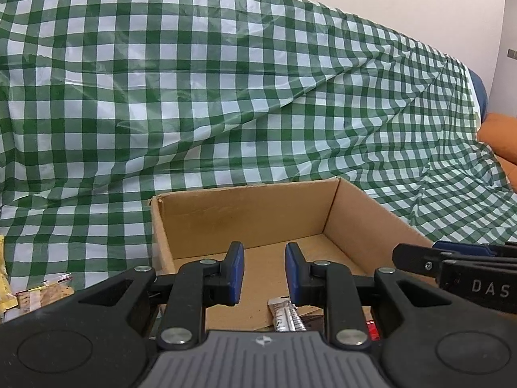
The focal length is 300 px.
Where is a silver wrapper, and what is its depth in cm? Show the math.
Position in the image: (285, 316)
Opposite edges: (272, 319), (297, 312)
Apparent size = √((297 - 272)² + (319 - 312)²) = 26 px
Actual size ≈ 2.8 cm
Distance = focal length × actual size / apparent size = 300 × 2.8 / 26 = 32.3 cm
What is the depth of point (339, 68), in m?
0.697
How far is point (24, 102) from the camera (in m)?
0.383
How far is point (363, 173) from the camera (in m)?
0.742
